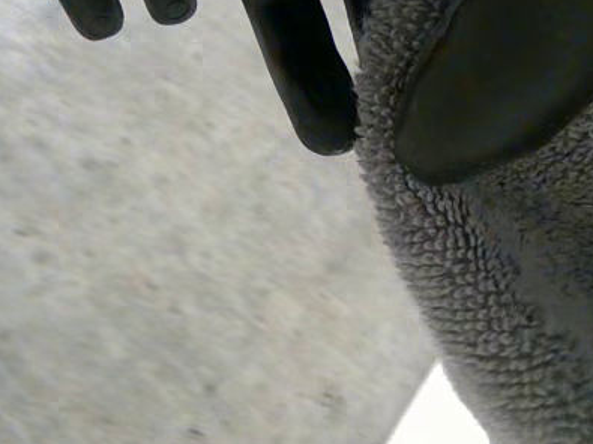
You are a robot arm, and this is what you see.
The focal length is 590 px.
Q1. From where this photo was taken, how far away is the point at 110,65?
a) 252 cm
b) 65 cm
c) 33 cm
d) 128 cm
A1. b

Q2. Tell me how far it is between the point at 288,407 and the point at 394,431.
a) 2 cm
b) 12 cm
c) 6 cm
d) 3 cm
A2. b

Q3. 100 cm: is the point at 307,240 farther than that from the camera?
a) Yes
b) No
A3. b

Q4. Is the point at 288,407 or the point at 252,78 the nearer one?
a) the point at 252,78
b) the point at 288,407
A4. b

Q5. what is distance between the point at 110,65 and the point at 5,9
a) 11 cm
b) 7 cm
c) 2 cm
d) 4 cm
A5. a

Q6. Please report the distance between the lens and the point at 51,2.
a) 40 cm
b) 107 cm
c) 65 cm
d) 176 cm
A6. c

